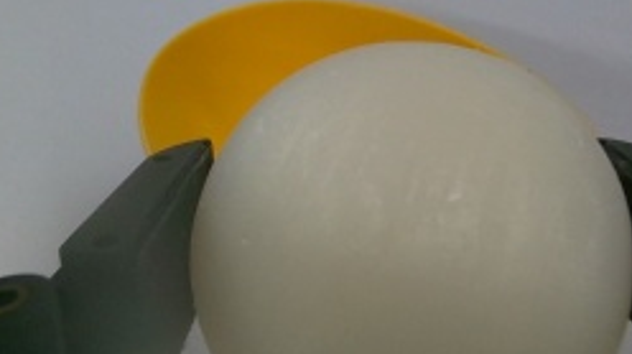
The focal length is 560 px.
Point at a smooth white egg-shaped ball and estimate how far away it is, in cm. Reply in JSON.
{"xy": [411, 230], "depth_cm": 7.0}
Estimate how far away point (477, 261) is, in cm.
6.9
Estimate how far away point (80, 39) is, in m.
0.231
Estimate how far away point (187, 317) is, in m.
0.082
